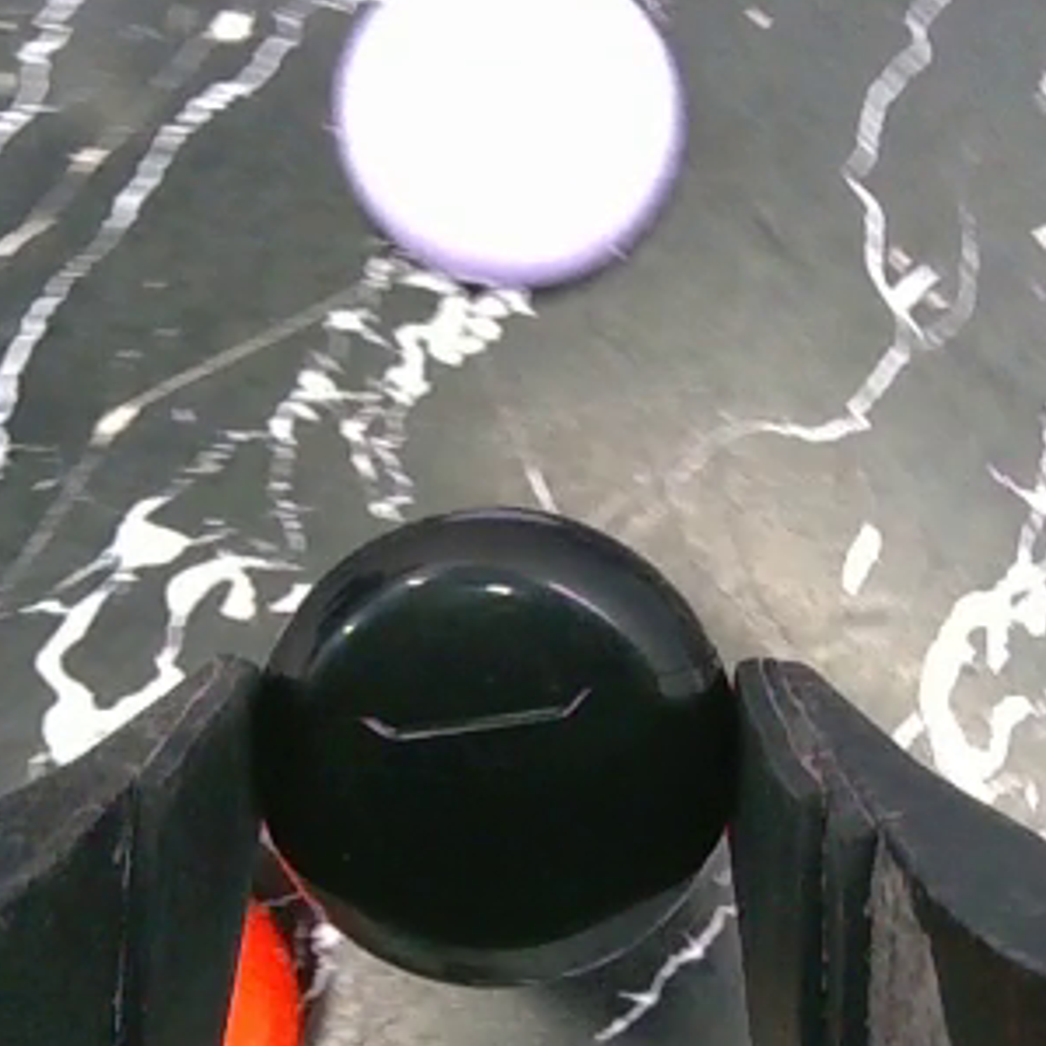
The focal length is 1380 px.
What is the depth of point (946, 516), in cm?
20.7
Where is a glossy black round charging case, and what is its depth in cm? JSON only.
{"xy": [491, 739], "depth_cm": 13.2}
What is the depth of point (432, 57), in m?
0.196
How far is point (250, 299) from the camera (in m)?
0.214
